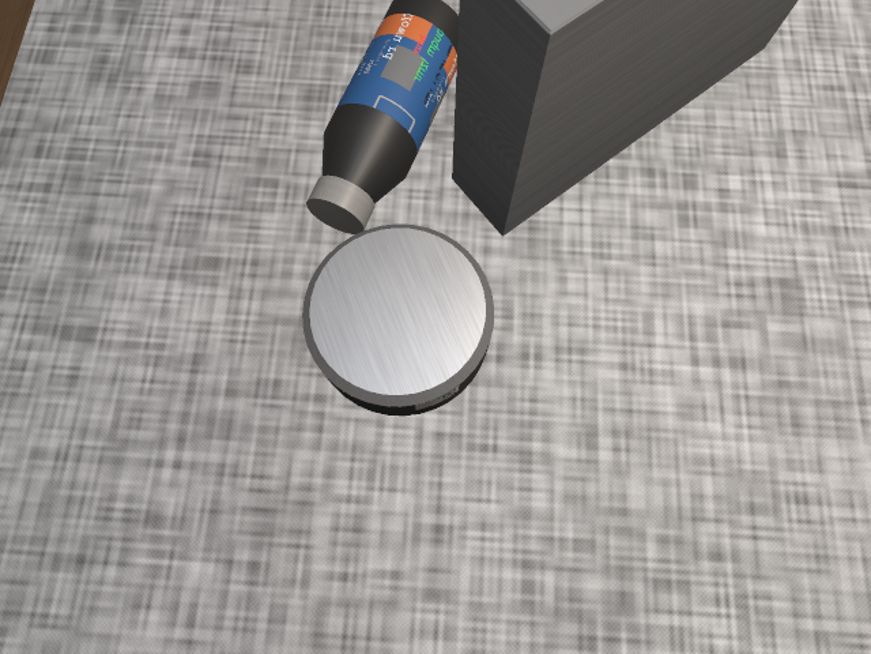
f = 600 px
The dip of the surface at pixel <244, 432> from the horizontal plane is 0 deg.
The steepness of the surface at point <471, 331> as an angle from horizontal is 0 deg.
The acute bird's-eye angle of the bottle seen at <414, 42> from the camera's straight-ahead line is 22 deg.
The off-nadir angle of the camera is 17 deg.
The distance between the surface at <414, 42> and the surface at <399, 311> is 0.134 metres.
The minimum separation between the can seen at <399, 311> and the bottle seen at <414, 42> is 0.006 metres.
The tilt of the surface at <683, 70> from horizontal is 90 deg.
